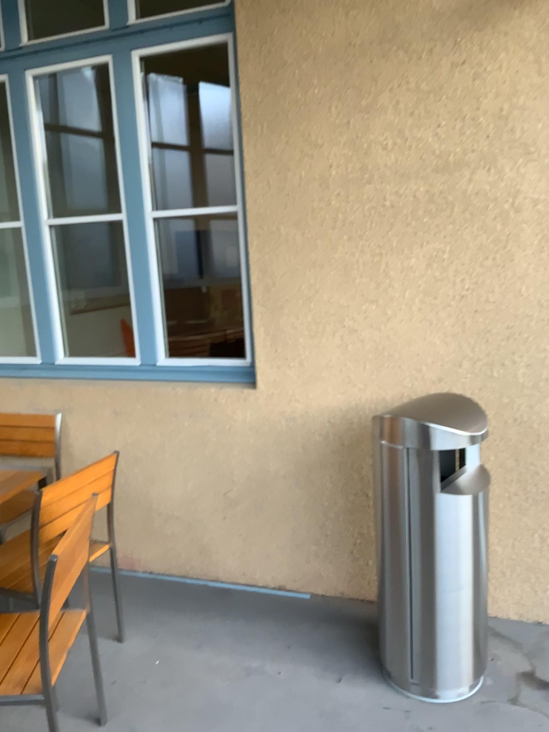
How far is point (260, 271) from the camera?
2.74m

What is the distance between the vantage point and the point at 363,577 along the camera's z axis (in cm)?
283

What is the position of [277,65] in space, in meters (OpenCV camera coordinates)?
(0.02, -1.21, 2.54)

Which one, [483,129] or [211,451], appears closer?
[483,129]

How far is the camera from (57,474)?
10.7ft

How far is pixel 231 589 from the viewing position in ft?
9.80

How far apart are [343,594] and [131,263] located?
1.90 metres

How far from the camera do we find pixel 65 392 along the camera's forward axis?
3205 millimetres

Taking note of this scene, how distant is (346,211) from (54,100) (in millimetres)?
2952

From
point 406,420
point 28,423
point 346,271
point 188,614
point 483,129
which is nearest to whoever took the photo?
point 406,420

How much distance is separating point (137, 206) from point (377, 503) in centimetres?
182

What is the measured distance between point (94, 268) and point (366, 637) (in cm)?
336

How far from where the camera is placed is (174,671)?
240cm

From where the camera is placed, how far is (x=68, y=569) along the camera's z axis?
1.81 metres

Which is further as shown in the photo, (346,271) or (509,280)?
(346,271)

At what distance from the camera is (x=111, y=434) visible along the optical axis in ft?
10.3

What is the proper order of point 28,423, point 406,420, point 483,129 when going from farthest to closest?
point 28,423
point 483,129
point 406,420

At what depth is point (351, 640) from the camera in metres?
2.55

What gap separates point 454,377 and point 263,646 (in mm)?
1364

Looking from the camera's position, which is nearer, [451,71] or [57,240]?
[451,71]

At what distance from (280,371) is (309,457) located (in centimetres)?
42

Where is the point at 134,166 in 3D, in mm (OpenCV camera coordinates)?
(-677, -936, 2990)

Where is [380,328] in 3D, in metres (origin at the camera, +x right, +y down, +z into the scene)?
(0.45, -0.12, 2.60)
